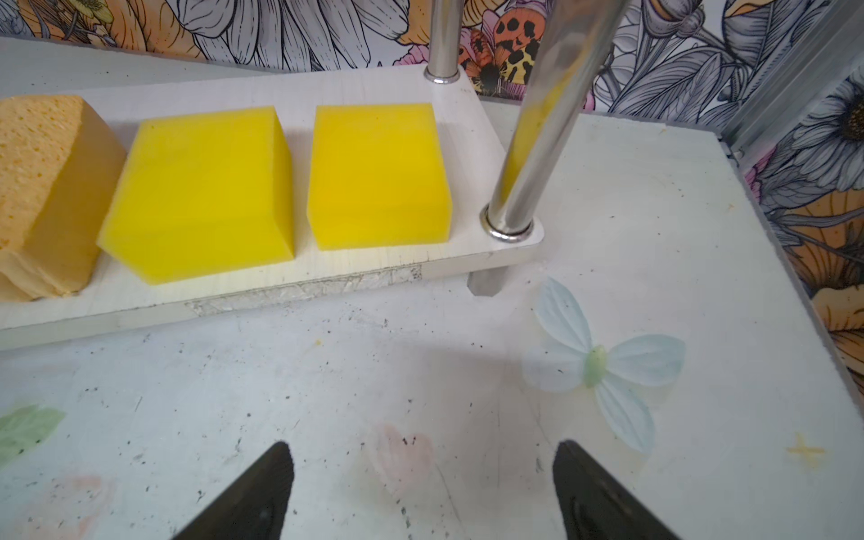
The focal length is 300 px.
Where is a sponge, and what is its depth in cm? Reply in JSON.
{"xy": [199, 214], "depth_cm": 13.4}
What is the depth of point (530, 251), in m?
0.17
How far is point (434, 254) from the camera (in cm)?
16.4
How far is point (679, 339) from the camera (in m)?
0.22
